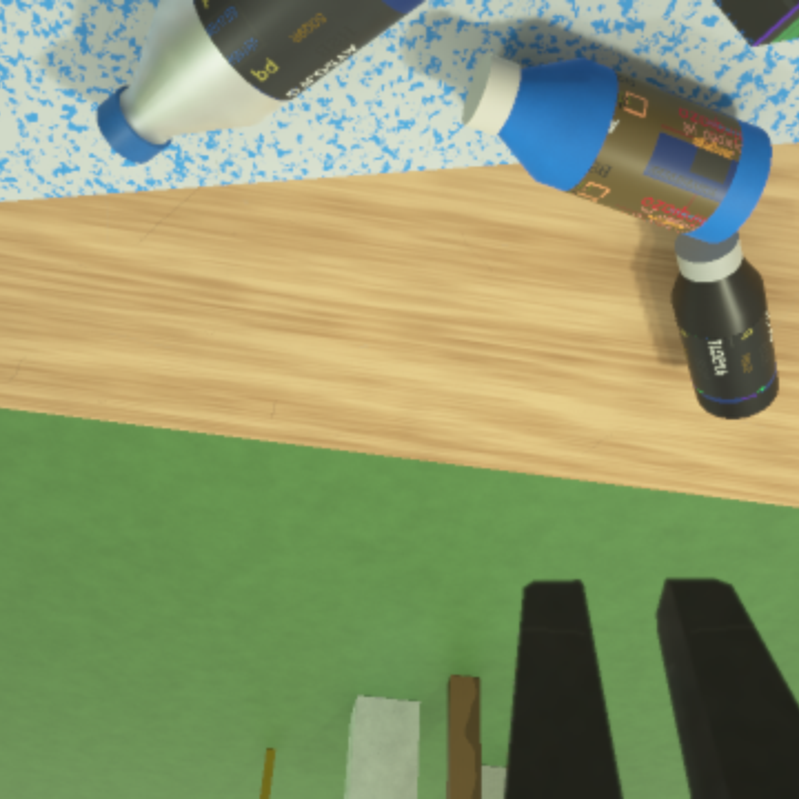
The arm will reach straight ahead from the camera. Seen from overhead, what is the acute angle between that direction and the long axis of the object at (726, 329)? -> 25 degrees
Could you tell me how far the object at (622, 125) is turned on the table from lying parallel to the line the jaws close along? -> 22 degrees
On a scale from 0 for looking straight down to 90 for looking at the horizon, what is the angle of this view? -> 49 degrees
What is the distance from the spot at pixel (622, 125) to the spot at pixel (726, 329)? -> 13.5 centimetres
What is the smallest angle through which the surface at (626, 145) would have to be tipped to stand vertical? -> 61 degrees
